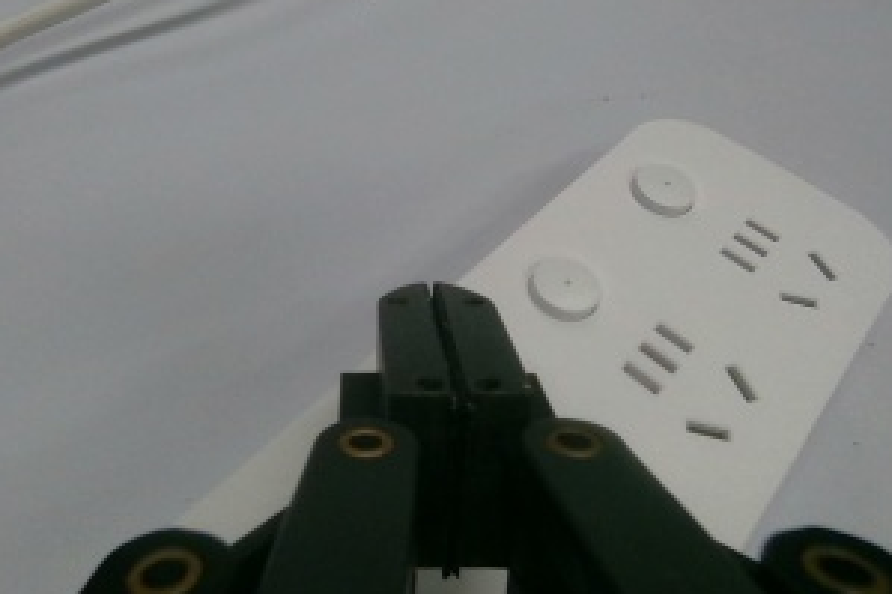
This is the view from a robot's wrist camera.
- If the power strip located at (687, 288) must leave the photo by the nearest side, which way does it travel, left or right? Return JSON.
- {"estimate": "right"}
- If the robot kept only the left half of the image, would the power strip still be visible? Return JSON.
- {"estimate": "no"}
